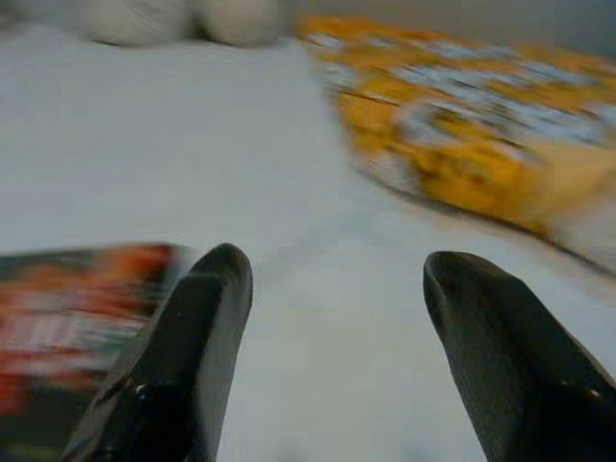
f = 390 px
The front-to-back separation from point (211, 325) back to point (293, 142) is 41.6cm.
Relative to the camera, point (117, 18) sits at a depth of 90.6cm.
Looking through the camera, point (477, 72) is about 75.8cm away.
The estimated distance from point (477, 72) to point (265, 27) is 50.1cm.
